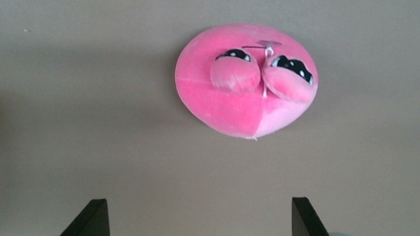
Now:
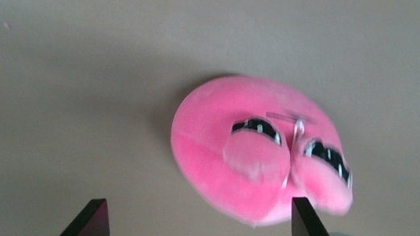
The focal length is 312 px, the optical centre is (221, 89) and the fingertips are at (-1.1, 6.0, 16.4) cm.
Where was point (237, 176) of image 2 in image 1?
[225, 94]
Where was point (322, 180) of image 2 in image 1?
[286, 81]
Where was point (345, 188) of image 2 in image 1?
[307, 84]
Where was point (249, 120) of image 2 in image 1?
[226, 52]
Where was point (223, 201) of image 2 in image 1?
[225, 124]
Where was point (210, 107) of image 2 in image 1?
[198, 52]
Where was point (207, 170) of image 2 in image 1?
[206, 101]
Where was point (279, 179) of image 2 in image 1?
[253, 86]
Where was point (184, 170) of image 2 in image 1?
[191, 108]
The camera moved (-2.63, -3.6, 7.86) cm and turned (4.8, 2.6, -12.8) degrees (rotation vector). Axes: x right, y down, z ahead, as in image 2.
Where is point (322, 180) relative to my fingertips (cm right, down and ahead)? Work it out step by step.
Same point in image 1: (286, 81)
Lens distortion: small
Corrected for the turn = (286, 81) rotated by (-4.8, -2.6, 12.8) degrees = (269, 120)
Shift in y = 120 − 180 = -60 px
Pixels from centre = 120 − 89 = 31 px
Depth = (focal length × move down − pixels from centre × move ahead) / shift = (312 × (-3.6) − 31 × 7.86) / (-60) = (-1123.2 − 243.66) / (-60) = -1366.86 / (-60) = 22.8 cm
Right of the camera = (x − centre x) × depth / focal length = (322 − 221) × 22.8 / 312 = 7.4 cm
Down from the camera = (y − centre y) × depth / focal length = (180 − 89) × 22.8 / 312 = 6.7 cm
Offset = (right, down, depth) − fingertips = (7.4, 6.7, 22.8) − (-1.1, 6.0, 16.4) = (8.5, 0.7, 6.4) cm
Is that point where the fingertips would close? no
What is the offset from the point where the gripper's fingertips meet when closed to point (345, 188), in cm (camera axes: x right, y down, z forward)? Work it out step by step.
Same point in image 1: (307, 84)
Lens distortion: small
Corrected for the turn = (307, 84) rotated by (-4.8, -2.6, 12.8) degrees = (288, 127)
Shift in y = 127 − 188 = -61 px
Pixels from centre = 127 − 89 = 38 px
Depth = (focal length × move down − pixels from centre × move ahead) / shift = (312 × (-3.6) − 38 × 7.86) / (-61) = (-1123.2 − 298.68) / (-61) = -1421.88 / (-61) = 23.3 cm
Right of the camera = (x − centre x) × depth / focal length = (345 − 221) × 23.3 / 312 = 9.3 cm
Down from the camera = (y − centre y) × depth / focal length = (188 − 89) × 23.3 / 312 = 7.4 cm
Offset = (right, down, depth) − fingertips = (9.3, 7.4, 23.3) − (-1.1, 6.0, 16.4) = (10.4, 1.4, 6.9) cm
Is that point where the fingertips would close? no
